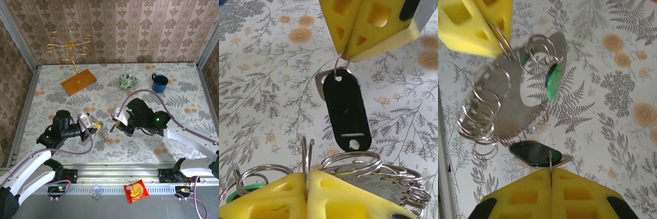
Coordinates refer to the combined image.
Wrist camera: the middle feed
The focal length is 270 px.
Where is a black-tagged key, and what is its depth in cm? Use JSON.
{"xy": [344, 108], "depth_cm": 14.7}
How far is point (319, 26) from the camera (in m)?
0.452
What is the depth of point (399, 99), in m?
0.339
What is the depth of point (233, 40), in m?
0.443
